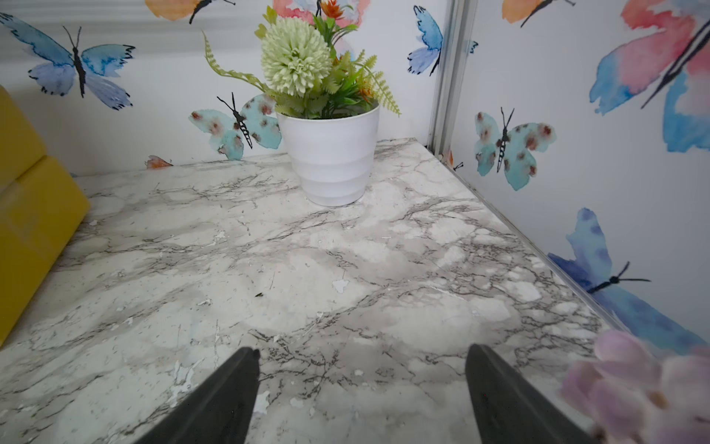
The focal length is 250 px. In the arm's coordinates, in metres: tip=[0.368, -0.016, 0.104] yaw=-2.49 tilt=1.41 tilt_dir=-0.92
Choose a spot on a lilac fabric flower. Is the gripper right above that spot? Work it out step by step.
Lilac fabric flower: at (645, 392)
Where the gripper would land: below the picture
Offset right in the picture ≈ 0.101 m
Offset up in the picture ≈ -0.009 m (as if seen from straight overhead; perspective puts the point's pixel above the landing spot)
Picture right, in the arm's axes = (cos(yaw), sin(yaw)) = (cos(-2.49), sin(-2.49)) = (-0.795, -0.606)
Picture up, in the arm's axes = (-sin(yaw), cos(yaw)) = (0.606, -0.795)
Move = offset right · picture right + offset up · picture up = 0.101 · (-0.795, -0.606) + (-0.009) · (0.606, -0.795) = (-0.086, -0.054) m
New position = tip + move = (0.368, -0.016) + (-0.086, -0.054) = (0.282, -0.070) m
Distance to move = √((-0.086)² + (-0.054)²) = 0.102 m
Lined up (within 0.02 m)? 0.102 ≥ 0.02, so no
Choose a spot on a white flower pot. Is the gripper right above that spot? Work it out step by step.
White flower pot: at (330, 153)
Where the gripper would land: below the picture
Offset right in the picture ≈ -0.033 m
Offset up in the picture ≈ 0.221 m
Picture right, in the arm's axes = (cos(yaw), sin(yaw)) = (cos(-2.49), sin(-2.49)) = (-0.795, -0.606)
Picture up, in the arm's axes = (-sin(yaw), cos(yaw)) = (0.606, -0.795)
Move = offset right · picture right + offset up · picture up = -0.033 · (-0.795, -0.606) + 0.221 · (0.606, -0.795) = (0.160, -0.156) m
New position = tip + move = (0.368, -0.016) + (0.160, -0.156) = (0.528, -0.172) m
Distance to move = √(0.160² + (-0.156)²) = 0.223 m
Lined up (within 0.02 m)? 0.223 ≥ 0.02, so no
